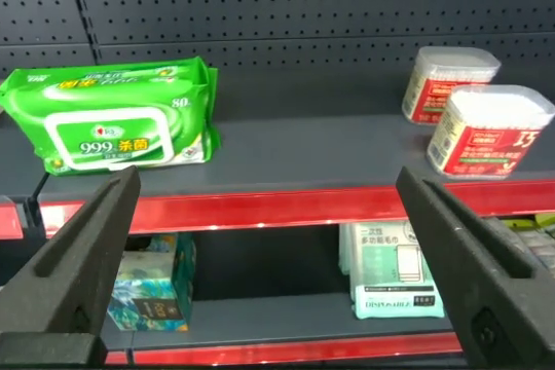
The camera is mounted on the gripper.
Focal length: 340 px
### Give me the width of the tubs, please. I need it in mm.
It measures about 91 millimetres.

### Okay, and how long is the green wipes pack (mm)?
Roughly 190 millimetres at its longest.

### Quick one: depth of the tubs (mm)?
That's 314 millimetres.

